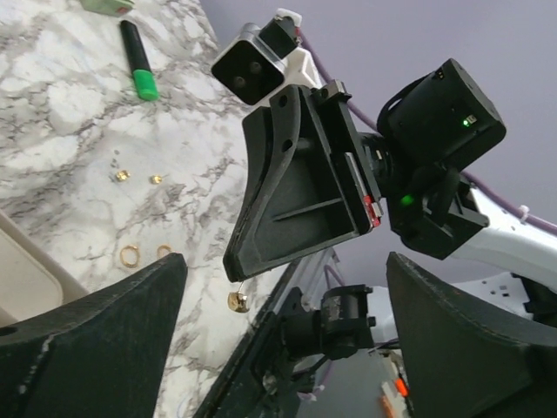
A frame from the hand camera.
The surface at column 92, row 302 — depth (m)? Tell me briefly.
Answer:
0.096 m or so.
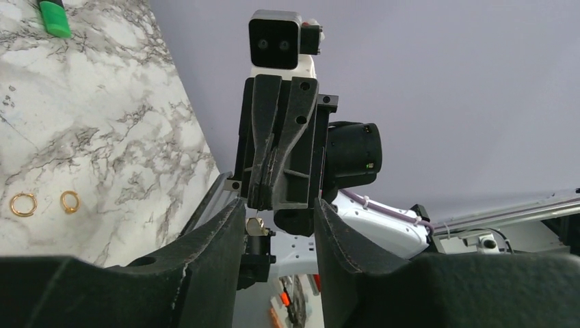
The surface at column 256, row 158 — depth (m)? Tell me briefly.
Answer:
0.176 m or so.
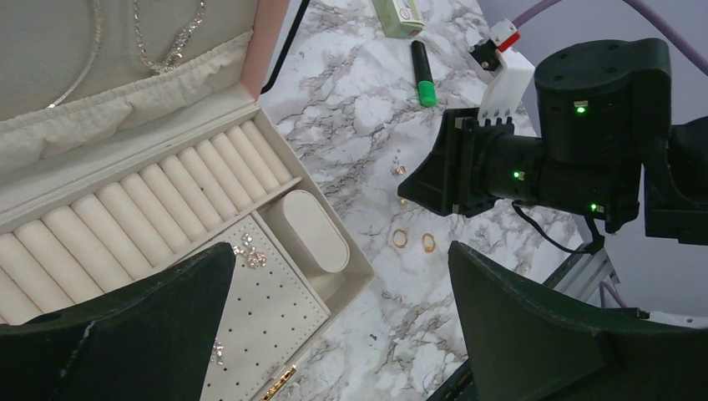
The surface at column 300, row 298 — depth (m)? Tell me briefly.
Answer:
0.263 m or so.
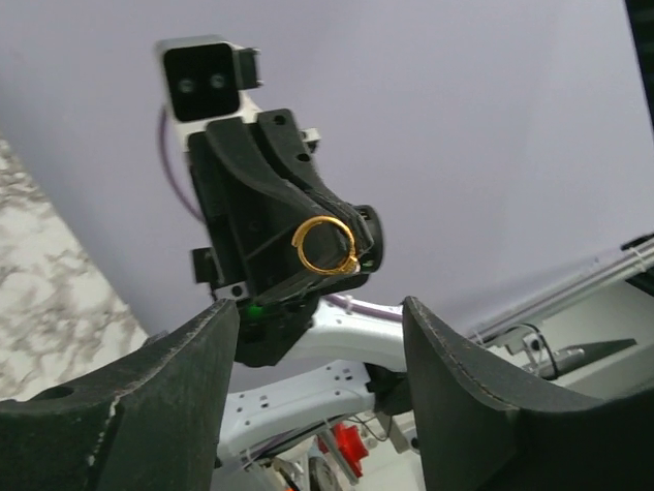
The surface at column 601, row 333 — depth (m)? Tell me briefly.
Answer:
2.992 m or so.
